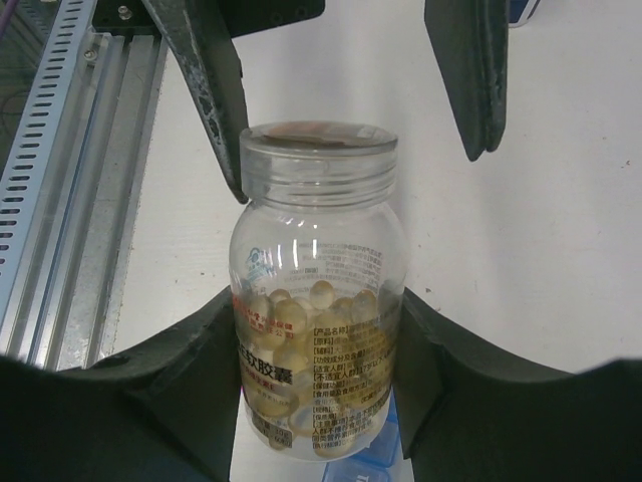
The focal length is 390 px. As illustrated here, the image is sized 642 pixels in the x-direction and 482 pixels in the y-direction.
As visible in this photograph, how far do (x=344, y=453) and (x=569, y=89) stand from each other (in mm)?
382

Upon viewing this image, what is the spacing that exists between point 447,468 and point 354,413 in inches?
1.26

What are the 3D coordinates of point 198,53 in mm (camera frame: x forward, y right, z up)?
(103, -33, 51)

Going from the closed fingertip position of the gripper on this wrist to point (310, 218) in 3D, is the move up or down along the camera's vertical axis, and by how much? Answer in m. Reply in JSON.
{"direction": "up", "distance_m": 0.024}

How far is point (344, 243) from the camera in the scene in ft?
0.307

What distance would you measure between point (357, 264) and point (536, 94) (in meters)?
0.346

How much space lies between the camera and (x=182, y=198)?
321 mm

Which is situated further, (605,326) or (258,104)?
(258,104)

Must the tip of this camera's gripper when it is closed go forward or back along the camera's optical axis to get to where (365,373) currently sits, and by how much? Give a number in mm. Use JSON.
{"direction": "back", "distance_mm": 45}

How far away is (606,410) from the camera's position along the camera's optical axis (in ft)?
0.128

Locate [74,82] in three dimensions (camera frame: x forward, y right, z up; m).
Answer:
(0.371, -0.238, 0.155)

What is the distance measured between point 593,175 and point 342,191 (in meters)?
0.324

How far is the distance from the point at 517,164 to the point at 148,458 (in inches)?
13.38

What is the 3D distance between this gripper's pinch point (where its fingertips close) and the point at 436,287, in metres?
0.167

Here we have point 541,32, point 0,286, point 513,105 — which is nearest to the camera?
point 0,286

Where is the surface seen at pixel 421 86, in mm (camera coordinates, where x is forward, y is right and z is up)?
(356, 91, 144)

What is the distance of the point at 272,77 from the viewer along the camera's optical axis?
0.363 m

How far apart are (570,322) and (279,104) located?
0.964ft

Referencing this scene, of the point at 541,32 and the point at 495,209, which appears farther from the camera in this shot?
the point at 541,32

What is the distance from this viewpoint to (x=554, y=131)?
0.337 meters

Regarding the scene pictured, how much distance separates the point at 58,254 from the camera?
12.22 inches

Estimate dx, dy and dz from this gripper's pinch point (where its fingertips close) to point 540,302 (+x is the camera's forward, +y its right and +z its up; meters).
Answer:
(0.136, 0.162, -0.026)

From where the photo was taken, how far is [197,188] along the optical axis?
1.064ft

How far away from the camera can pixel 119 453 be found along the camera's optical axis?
5.8cm

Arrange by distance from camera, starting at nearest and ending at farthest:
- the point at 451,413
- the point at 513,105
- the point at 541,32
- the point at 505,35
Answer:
the point at 451,413, the point at 505,35, the point at 513,105, the point at 541,32

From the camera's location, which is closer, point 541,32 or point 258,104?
point 258,104

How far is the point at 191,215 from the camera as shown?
0.316m
